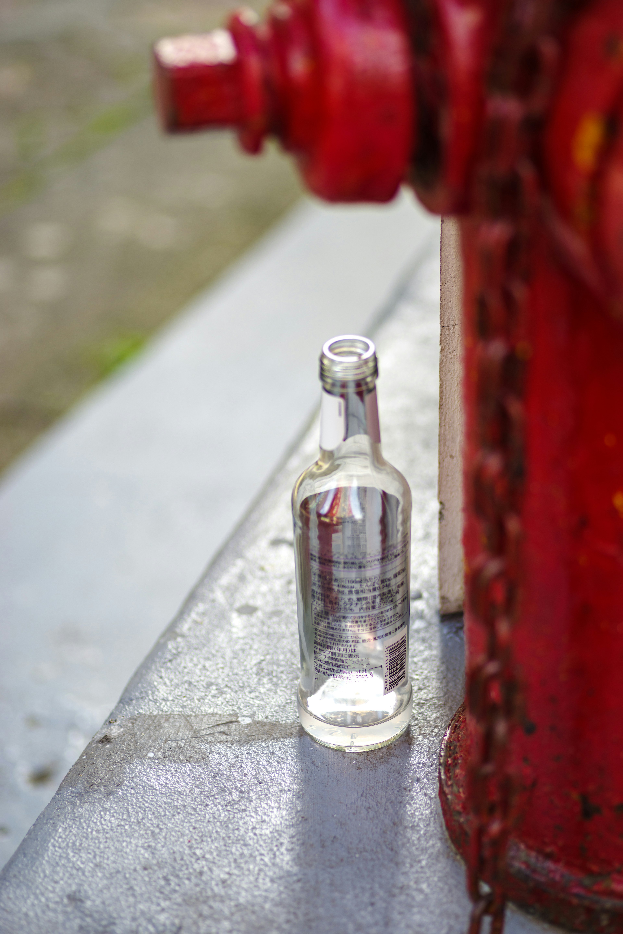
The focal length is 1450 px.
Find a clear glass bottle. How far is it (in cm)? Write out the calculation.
Position in the image: (351, 564)
Edges: (348, 334), (357, 749)
Span in pixels = √((357 - 348)² + (749 - 334)²) = 415 px
Physical span ≈ 20.0 cm
Distance from the camera = focal length · physical span / span in pixels = 1450 · 20.0 / 415 = 69.9 cm
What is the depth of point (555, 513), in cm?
57.1
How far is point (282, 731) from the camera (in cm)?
73.5
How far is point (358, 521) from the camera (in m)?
0.706
